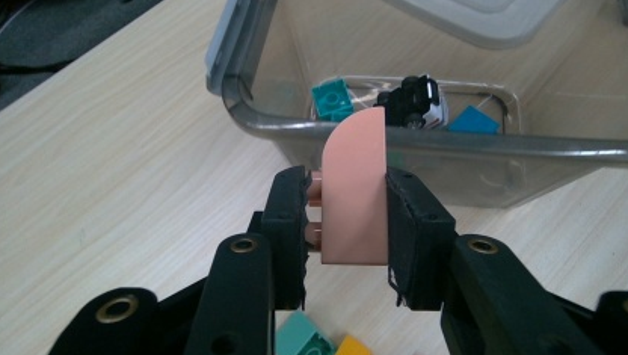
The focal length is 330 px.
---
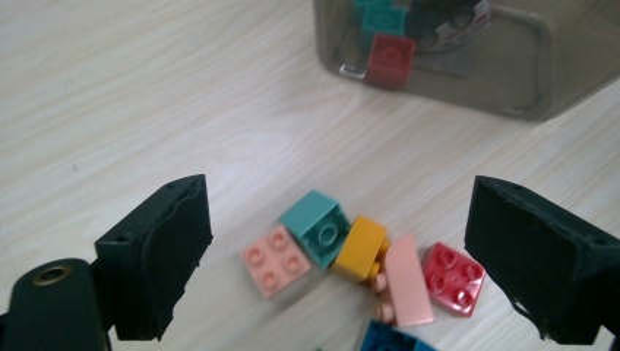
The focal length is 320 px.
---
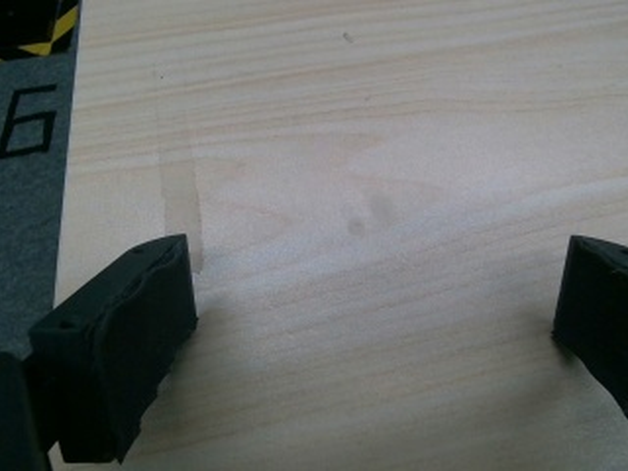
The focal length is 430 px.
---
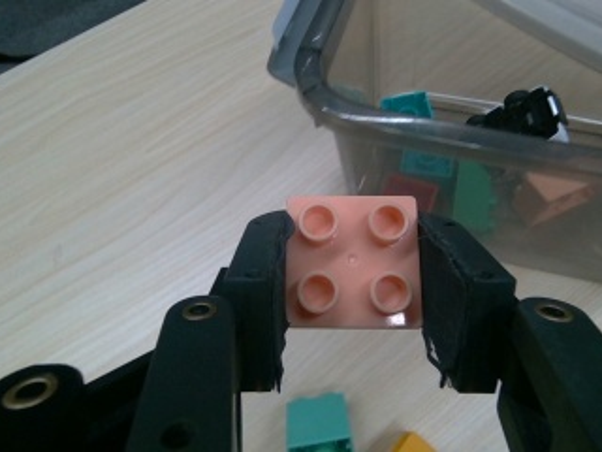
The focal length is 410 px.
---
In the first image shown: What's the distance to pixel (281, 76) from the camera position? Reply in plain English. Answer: Measured from the camera, pixel (281, 76) is 25.6 cm away.
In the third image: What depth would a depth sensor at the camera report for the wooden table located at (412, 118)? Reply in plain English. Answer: The range from the camera to the wooden table located at (412, 118) is 12.7 cm.
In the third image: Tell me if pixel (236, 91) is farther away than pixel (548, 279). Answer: Yes
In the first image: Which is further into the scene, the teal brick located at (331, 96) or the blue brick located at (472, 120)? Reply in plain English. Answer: Comparing the blue brick located at (472, 120) and the teal brick located at (331, 96), the more distant object is the teal brick.
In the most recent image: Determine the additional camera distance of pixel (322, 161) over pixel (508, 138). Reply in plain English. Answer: Subtracting the depth of pixel (508, 138) from that of pixel (322, 161) gives 16.2 cm.
